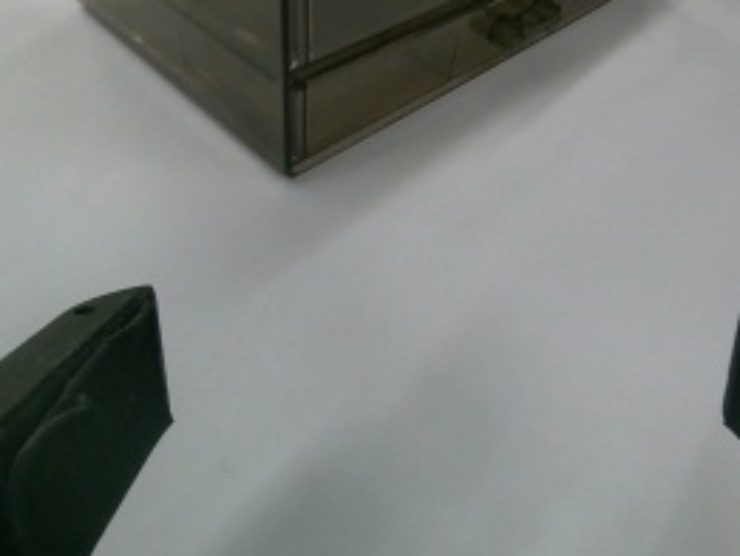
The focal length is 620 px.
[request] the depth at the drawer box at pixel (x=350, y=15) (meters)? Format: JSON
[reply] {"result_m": 0.172}
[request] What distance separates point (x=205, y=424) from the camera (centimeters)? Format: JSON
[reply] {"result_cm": 14.7}
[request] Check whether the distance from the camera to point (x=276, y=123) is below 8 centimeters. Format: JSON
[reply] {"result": false}
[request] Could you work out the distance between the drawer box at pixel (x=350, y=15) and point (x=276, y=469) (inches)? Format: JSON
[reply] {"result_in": 4.8}
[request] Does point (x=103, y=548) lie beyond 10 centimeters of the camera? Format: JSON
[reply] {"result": true}
